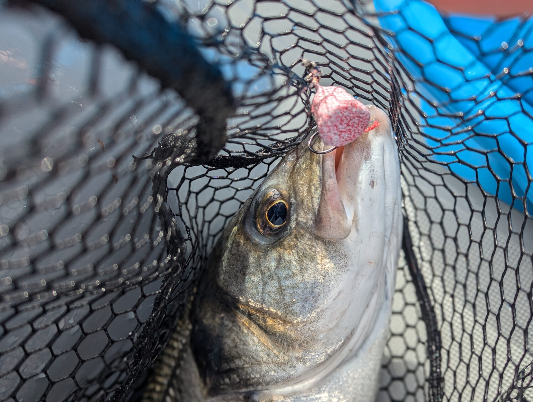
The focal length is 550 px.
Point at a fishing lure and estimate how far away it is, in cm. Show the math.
Location: (338, 116)
Edges: (310, 73), (354, 140)
Span in pixels = √((354 - 310)² + (140 - 73)²) = 80 px
Real span ≈ 2.8 cm
Distance from the camera = focal length · real span / span in pixels = 550 · 2.8 / 80 = 19.2 cm
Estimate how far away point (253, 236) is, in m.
0.224
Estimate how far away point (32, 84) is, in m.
0.167
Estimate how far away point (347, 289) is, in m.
0.212
